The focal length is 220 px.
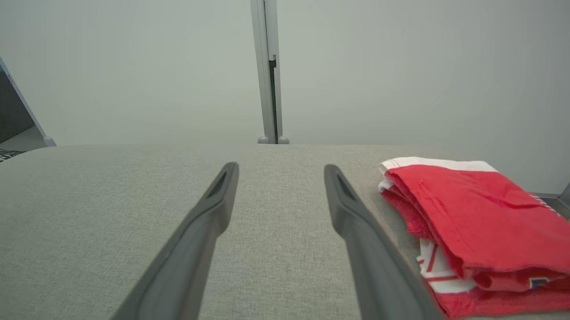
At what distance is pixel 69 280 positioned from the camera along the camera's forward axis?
0.209 m

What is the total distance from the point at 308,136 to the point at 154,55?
550 millimetres

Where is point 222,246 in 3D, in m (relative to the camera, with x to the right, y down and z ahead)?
(-0.065, 0.097, 0.234)

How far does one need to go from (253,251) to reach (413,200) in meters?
0.171

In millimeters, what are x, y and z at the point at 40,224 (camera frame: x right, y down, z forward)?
(-322, 91, 273)

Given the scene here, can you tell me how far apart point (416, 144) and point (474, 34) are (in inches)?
12.78

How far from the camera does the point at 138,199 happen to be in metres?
0.305

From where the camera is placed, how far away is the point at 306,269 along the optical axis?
21.0 centimetres

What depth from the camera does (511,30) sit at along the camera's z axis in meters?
0.511

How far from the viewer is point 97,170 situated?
39.1cm

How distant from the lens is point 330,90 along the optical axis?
2.157 feet

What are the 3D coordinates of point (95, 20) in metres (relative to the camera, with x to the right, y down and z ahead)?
(-0.562, -0.410, 0.630)

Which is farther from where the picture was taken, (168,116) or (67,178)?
(168,116)

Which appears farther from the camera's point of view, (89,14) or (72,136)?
(72,136)

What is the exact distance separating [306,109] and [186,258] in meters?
0.670

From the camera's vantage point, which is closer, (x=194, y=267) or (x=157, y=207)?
(x=194, y=267)

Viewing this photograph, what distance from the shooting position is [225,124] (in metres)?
0.757

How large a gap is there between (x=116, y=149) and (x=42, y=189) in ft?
0.520

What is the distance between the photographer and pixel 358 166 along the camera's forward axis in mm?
363

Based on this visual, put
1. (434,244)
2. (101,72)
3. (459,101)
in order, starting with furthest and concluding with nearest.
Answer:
1. (101,72)
2. (459,101)
3. (434,244)

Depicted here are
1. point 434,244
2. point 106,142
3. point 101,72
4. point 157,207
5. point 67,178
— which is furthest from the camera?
point 106,142

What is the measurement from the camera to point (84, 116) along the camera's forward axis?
0.821 metres

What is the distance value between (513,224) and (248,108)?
0.664 metres
